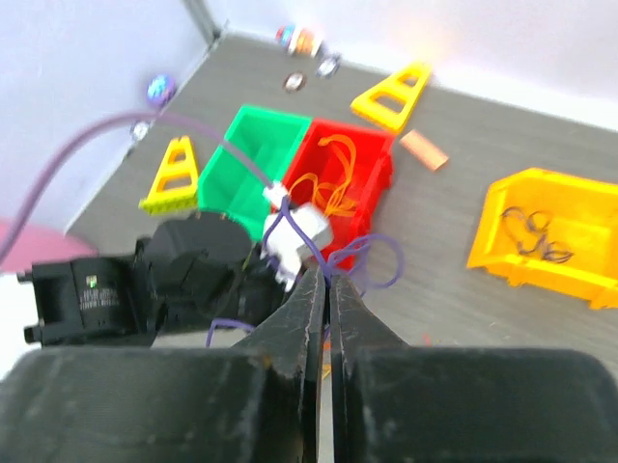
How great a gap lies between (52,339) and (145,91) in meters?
0.659

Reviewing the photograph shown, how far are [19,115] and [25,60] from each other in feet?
0.271

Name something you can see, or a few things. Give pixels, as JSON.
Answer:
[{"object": "thin purple cable", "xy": [363, 256]}]

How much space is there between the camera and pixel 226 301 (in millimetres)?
368

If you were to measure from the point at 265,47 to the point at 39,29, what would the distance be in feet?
1.179

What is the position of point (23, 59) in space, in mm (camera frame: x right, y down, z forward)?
(-424, -257, 645)

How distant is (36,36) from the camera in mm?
646

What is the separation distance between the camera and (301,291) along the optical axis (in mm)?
119

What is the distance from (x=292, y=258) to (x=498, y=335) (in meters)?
0.267

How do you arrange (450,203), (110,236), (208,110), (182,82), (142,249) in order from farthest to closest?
(182,82)
(208,110)
(110,236)
(450,203)
(142,249)

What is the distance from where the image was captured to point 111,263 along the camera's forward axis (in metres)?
0.339

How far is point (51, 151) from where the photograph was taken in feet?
2.386

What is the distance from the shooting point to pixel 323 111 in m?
0.694

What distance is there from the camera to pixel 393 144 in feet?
2.056

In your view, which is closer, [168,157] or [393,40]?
[393,40]

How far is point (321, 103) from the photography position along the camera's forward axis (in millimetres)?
702

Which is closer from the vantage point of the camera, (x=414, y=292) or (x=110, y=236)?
(x=414, y=292)

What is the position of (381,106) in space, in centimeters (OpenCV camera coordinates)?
(11.7, -20.0, 66.2)
